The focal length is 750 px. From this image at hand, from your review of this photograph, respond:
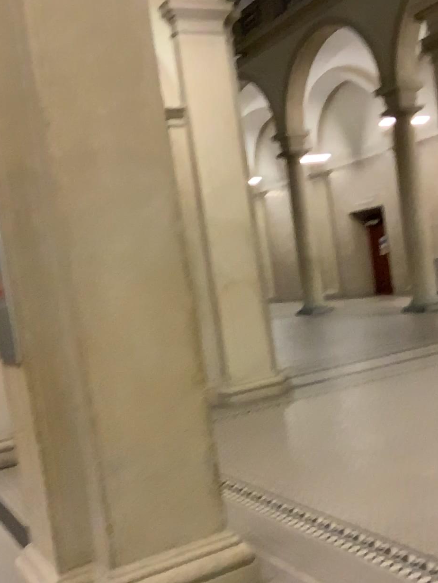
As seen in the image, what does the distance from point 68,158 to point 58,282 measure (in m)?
0.52

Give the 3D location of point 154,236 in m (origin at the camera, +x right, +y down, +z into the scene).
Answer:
(-0.28, -0.24, 3.28)

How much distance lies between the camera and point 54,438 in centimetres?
329

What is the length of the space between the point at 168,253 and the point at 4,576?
2018mm

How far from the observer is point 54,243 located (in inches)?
126

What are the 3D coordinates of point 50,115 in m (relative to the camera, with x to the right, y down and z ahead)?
(-0.68, -0.72, 3.11)

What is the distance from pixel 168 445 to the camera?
10.7ft

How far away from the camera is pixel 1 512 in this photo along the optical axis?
4967 mm

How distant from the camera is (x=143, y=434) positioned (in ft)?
10.6

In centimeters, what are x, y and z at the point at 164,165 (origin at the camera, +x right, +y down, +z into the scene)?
(-24, -56, 332)

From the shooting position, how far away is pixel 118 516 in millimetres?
3229

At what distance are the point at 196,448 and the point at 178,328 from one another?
1.79ft

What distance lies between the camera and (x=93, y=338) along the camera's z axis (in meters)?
3.16

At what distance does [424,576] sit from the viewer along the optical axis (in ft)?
10.2

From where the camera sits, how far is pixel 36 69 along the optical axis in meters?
3.09
